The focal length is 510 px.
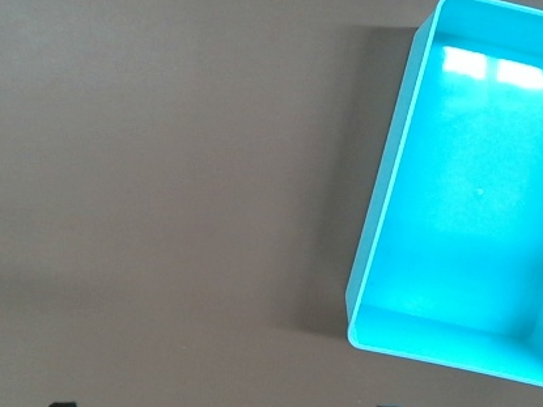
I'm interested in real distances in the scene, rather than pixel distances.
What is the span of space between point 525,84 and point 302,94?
0.228m

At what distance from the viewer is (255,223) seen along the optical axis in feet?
1.820

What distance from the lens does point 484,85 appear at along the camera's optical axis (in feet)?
1.732

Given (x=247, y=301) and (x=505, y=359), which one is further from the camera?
(x=247, y=301)

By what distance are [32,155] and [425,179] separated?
42.4 cm

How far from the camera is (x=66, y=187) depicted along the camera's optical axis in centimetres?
55.1

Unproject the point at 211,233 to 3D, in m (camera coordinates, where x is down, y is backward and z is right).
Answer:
(0.034, -0.557, -0.066)

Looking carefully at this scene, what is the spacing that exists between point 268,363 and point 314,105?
29.6cm

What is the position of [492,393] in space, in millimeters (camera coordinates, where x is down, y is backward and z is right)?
(224, -584, 260)

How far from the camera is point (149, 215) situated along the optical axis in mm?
554

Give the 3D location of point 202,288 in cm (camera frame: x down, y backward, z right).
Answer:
(9.6, -56.7, -7.8)

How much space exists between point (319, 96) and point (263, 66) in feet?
0.215

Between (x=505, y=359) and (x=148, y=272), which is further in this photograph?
(x=148, y=272)

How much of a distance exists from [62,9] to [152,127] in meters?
0.147

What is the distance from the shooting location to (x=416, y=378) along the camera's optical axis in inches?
22.90

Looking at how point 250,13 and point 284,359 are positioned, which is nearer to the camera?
point 250,13

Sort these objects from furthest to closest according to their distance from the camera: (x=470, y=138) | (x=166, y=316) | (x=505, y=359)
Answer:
(x=166, y=316) > (x=470, y=138) > (x=505, y=359)

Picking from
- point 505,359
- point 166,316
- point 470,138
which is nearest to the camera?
point 505,359

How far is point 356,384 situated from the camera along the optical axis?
0.584 metres

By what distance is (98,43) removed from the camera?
1.728 feet

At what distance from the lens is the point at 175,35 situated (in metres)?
0.525

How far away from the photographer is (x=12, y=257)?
1.851 ft

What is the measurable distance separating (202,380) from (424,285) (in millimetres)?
279
